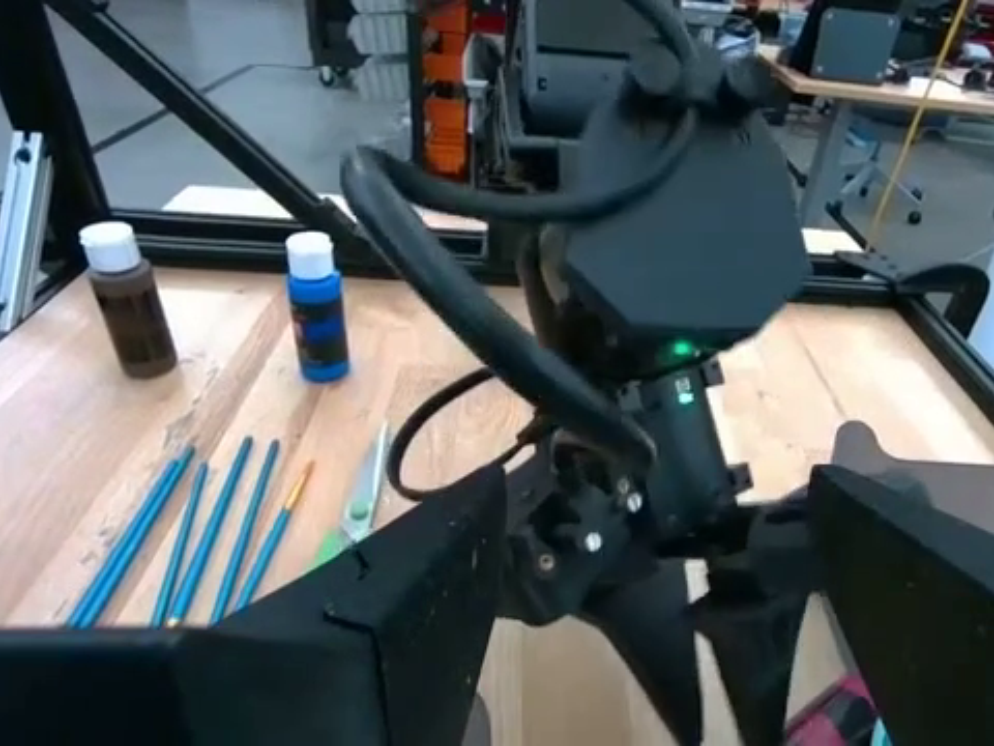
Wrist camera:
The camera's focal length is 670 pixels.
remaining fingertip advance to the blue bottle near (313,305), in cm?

31.8

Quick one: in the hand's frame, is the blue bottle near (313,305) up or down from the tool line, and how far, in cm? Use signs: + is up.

-5.1

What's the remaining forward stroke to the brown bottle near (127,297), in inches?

12.0

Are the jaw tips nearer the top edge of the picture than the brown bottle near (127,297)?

no

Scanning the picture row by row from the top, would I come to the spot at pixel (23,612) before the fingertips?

no

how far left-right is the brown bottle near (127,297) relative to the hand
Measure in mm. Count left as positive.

300

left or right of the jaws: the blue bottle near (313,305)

left

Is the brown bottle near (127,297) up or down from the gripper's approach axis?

down

